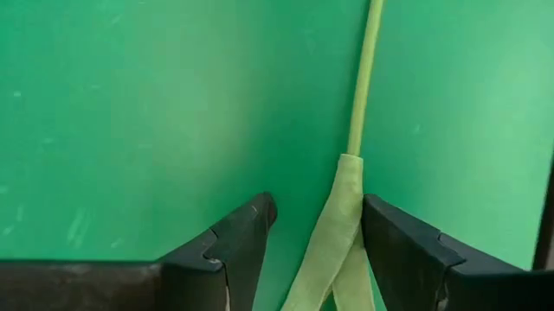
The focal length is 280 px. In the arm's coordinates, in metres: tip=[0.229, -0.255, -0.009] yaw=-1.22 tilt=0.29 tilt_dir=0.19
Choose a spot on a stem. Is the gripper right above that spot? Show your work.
Stem: pixel (363, 78)
Spot straight below the gripper: (305, 206)
Gap right in the image ≈ 0.020 m
Gap up in the image ≈ 0.048 m
Image right, in the arm's axes = (cos(yaw), sin(yaw)) = (cos(-1.22), sin(-1.22)) = (0.344, -0.939)
Image up, in the arm's axes = (-sin(yaw), cos(yaw)) = (0.939, 0.344)
Move = gap right × image right + gap up × image up = 0.020 × (0.344, -0.939) + 0.048 × (0.939, 0.344) = (0.052, -0.002) m
New position = tip + move = (0.229, -0.255) + (0.052, -0.002) = (0.281, -0.257) m
Distance to move = √(0.052² + (-0.002)²) = 0.052 m
Lined up (within 0.02 m)? 0.052 ≥ 0.02, so no
